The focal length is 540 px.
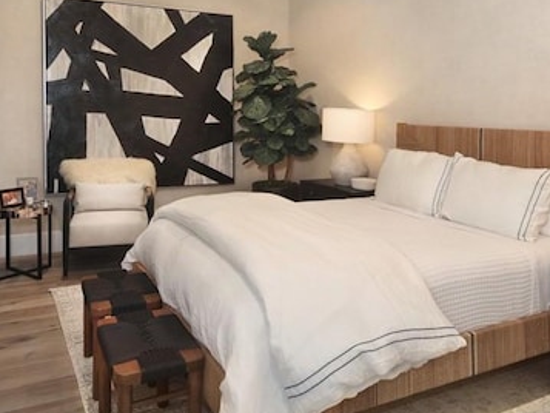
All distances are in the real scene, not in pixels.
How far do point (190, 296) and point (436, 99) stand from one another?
2.68 meters

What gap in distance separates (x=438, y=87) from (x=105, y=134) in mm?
3040

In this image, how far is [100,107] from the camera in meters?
5.12

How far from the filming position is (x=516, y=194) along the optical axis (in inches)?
115

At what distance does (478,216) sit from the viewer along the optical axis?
10.0ft

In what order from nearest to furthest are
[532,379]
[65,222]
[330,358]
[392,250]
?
[330,358] → [392,250] → [532,379] → [65,222]

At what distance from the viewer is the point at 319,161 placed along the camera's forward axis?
5672 mm

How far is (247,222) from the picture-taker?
2.45 meters

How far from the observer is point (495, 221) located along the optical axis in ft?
9.69

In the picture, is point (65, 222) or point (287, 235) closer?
point (287, 235)

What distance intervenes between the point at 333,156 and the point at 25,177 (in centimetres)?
291

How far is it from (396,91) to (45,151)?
3.16 m

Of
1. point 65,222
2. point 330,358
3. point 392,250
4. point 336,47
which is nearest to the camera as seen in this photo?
point 330,358

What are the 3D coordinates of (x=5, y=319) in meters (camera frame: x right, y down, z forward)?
(-1.72, 0.72, 3.44)

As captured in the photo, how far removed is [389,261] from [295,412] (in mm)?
701

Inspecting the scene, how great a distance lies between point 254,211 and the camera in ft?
8.81

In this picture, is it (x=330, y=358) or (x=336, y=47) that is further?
(x=336, y=47)

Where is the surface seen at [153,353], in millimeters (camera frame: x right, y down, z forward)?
(-435, 526, 1931)

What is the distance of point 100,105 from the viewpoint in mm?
5118

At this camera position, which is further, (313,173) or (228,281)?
(313,173)

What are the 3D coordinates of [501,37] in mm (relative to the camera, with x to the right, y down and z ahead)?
(1457, -1085, 3516)

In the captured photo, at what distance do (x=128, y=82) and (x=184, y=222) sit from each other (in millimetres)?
2927

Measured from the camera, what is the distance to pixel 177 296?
2.37 metres
